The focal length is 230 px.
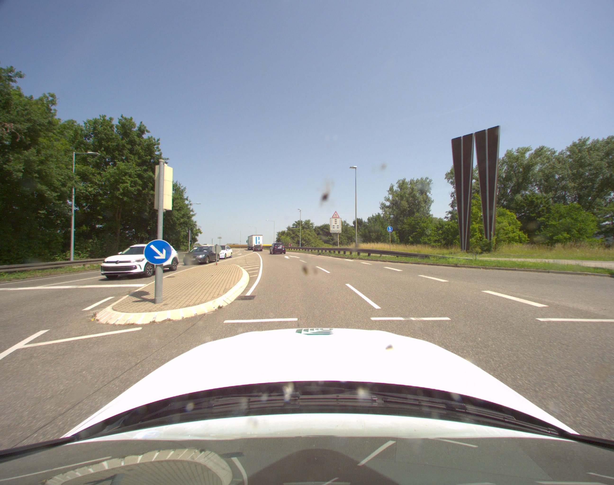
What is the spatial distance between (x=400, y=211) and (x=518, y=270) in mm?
66557

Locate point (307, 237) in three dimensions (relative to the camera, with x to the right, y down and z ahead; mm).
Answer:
(-1055, -987, 58010)

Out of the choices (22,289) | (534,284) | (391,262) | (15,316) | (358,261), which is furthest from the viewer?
(358,261)

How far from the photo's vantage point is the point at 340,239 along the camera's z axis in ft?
221

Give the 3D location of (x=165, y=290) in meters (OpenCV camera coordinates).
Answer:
(-4.43, 1.49, 6.98)

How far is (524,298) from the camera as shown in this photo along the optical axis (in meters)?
5.53

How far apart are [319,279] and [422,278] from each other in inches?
151

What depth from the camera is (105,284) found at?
9.52 metres

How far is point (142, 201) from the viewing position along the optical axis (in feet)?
71.2

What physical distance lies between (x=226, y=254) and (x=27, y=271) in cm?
1341

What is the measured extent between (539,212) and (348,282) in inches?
2538

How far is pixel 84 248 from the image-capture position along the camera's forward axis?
1974 centimetres

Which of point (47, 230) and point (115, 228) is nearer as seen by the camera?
point (47, 230)

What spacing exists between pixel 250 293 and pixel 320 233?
60856mm

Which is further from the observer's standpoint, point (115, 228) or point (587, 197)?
point (587, 197)

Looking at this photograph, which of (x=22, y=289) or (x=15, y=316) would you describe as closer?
(x=15, y=316)

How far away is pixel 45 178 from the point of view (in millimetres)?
12390

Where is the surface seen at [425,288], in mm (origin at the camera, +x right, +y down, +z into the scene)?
(3375, 1386, 6791)

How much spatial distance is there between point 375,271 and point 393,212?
6988cm

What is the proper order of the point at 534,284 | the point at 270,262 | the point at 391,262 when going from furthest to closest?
the point at 270,262 → the point at 391,262 → the point at 534,284

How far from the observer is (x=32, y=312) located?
5381mm

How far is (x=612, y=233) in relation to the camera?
41.5 meters

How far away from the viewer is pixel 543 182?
58.3m
